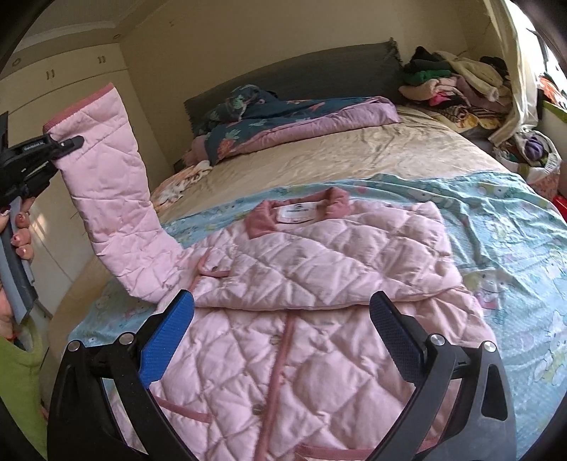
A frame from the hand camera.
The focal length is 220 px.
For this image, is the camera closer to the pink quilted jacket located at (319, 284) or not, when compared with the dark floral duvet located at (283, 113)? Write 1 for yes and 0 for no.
1
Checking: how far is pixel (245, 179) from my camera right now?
about 88.9 centimetres
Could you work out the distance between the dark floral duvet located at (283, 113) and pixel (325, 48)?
about 104.8 centimetres
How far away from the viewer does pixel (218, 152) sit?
about 129.9 centimetres
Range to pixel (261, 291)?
about 30.3 centimetres
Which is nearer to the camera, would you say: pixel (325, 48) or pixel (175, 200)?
pixel (175, 200)
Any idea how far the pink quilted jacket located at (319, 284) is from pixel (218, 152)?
about 126.4 centimetres
